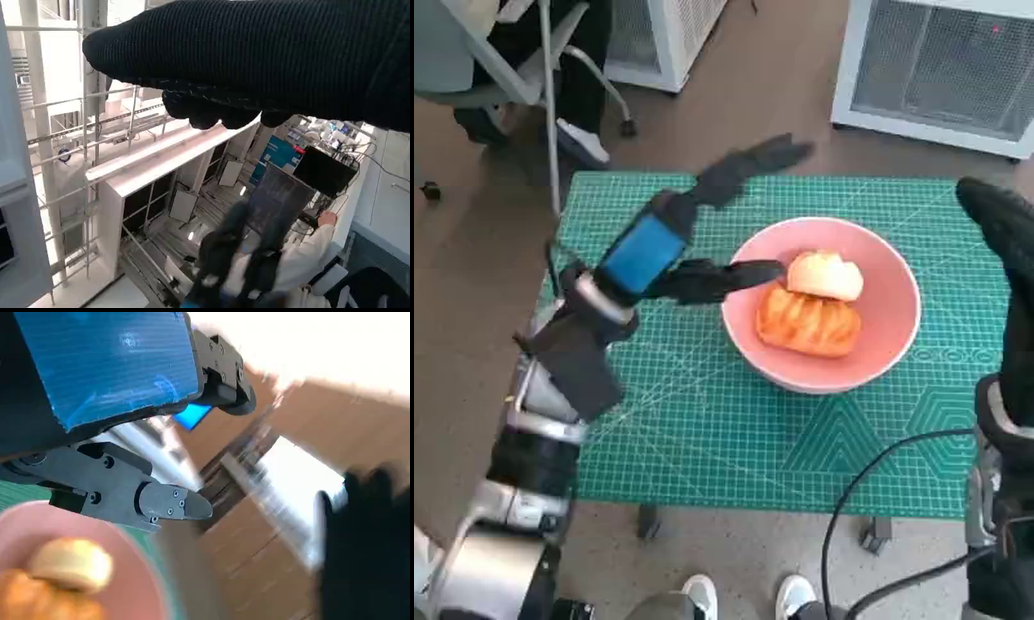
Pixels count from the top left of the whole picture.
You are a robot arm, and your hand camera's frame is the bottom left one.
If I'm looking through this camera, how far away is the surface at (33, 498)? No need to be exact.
398 millimetres
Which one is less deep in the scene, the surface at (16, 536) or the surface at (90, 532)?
the surface at (16, 536)
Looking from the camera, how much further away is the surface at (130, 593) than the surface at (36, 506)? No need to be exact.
56 millimetres
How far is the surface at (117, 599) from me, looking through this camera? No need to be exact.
306 millimetres
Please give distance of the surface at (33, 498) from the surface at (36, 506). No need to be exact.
174 millimetres
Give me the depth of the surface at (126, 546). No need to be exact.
337 millimetres
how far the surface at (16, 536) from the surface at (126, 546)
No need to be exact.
128 millimetres
